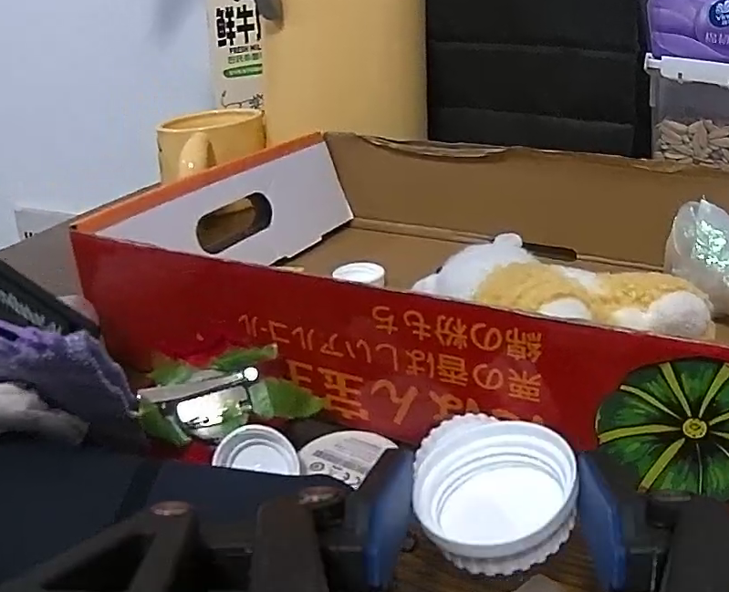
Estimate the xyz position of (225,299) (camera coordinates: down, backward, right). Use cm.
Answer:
(0.1, -26.5, -5.5)

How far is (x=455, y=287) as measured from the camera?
282 mm

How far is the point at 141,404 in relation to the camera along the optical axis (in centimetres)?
23.2

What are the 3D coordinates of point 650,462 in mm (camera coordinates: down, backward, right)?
(53, -196, 89)

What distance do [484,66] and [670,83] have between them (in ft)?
0.565

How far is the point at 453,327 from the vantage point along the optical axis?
0.701ft

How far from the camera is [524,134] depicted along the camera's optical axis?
0.584 meters

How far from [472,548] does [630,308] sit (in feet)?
0.481

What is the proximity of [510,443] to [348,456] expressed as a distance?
103 millimetres

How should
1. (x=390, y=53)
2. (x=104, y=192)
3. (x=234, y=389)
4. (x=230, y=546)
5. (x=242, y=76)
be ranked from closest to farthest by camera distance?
(x=230, y=546)
(x=234, y=389)
(x=390, y=53)
(x=242, y=76)
(x=104, y=192)

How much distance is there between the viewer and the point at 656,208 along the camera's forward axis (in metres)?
0.379

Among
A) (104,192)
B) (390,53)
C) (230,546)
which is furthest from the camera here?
(104,192)

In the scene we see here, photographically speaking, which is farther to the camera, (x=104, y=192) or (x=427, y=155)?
(x=104, y=192)

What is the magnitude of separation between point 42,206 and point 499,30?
3.396 ft

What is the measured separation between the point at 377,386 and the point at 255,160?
23.2 centimetres

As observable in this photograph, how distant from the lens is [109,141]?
3.513 feet

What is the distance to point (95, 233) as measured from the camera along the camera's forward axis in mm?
327

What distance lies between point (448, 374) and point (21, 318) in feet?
0.484

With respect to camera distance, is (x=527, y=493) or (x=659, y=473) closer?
(x=527, y=493)

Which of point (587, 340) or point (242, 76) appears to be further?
point (242, 76)

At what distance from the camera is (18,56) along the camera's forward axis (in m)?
1.140

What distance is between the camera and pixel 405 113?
0.539 m

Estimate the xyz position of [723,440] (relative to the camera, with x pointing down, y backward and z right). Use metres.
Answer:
(0.044, -0.179, 0.106)
